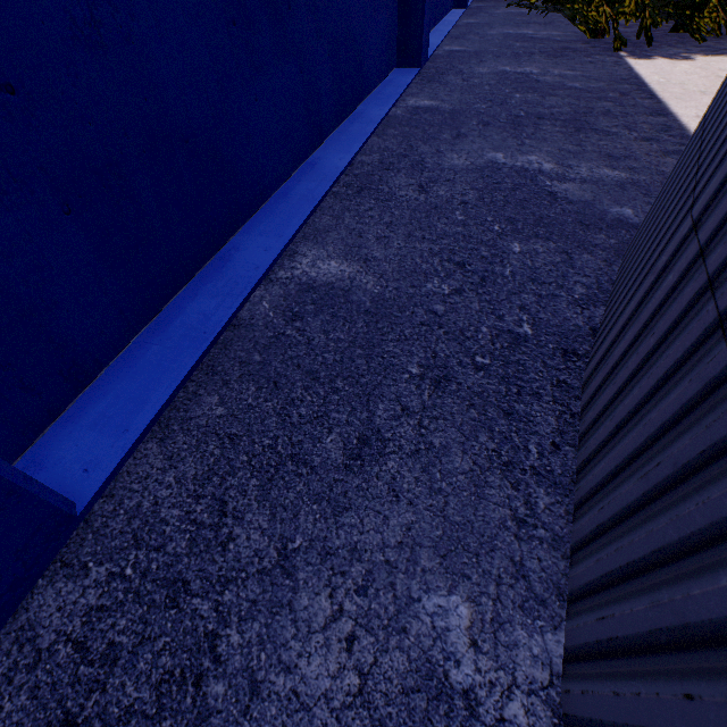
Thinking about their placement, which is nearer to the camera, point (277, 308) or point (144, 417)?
point (144, 417)

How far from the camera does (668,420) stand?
1098 millimetres

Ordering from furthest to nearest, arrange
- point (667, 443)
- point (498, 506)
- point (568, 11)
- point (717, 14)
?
point (717, 14)
point (568, 11)
point (498, 506)
point (667, 443)

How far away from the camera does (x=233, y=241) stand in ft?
10.3

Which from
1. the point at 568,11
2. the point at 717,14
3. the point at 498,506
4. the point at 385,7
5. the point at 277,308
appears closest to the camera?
the point at 498,506

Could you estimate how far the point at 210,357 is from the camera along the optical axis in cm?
230

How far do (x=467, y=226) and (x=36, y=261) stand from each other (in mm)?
3019

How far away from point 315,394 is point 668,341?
159 cm

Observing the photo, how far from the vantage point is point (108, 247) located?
207 centimetres

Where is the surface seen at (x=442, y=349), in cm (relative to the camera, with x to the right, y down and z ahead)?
(50, -9, 229)

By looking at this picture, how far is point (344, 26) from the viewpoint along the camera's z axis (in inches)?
182

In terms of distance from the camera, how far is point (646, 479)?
111 cm

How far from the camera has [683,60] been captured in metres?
7.24

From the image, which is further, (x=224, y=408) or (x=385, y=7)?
(x=385, y=7)

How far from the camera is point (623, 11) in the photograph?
7789 millimetres

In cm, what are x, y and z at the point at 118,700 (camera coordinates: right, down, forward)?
(-84, 116, 125)

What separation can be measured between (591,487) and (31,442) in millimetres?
2667

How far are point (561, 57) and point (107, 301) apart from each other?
1017cm

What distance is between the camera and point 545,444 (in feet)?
6.02

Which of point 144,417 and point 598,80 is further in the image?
point 598,80

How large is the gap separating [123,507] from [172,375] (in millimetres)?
756

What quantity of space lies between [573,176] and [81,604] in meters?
5.09

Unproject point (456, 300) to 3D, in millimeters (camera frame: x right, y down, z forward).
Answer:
(662, -451, 2598)
